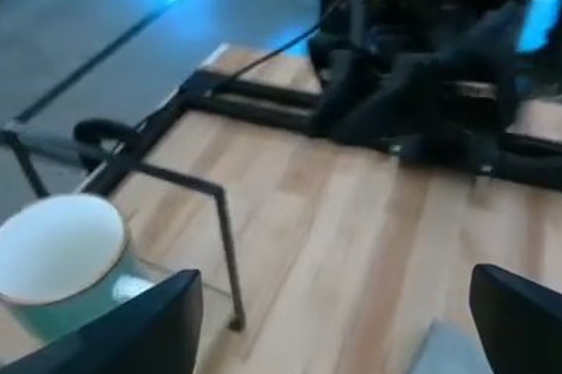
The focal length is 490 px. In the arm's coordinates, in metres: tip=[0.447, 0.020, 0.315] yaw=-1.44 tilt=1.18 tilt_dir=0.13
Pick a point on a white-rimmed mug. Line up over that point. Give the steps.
White-rimmed mug: pixel (51, 253)
Going straight down, the gripper lands: below the picture
Error right in the picture ≈ -0.171 m
Error up in the picture ≈ 0.152 m
Picture right, in the arm's axes = (cos(yaw), sin(yaw)) = (cos(-1.44), sin(-1.44)) = (0.130, -0.991)
Picture up, in the arm's axes = (-sin(yaw), cos(yaw)) = (0.991, 0.130)
Move = error right * picture right + error up * picture up = -0.171 * (0.130, -0.991) + 0.152 * (0.991, 0.130) = (0.128, 0.189) m
Target = tip + move = (0.447, 0.020) + (0.128, 0.189) = (0.575, 0.209) m
Distance to move = sqrt(0.128^2 + 0.189^2) = 0.228 m
Lined up before moving (within 0.02 m)? 0.228 >= 0.02, so no
